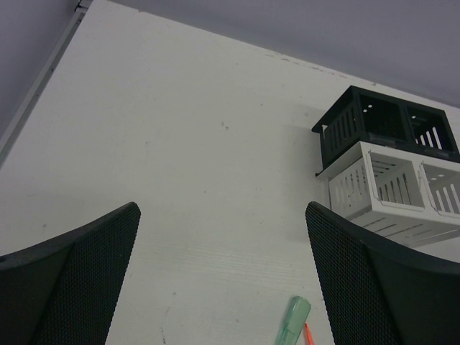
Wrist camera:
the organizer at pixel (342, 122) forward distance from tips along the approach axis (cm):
29.7
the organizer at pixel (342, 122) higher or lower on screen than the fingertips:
higher
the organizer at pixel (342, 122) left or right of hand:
right
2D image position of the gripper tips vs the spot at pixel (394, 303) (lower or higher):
higher
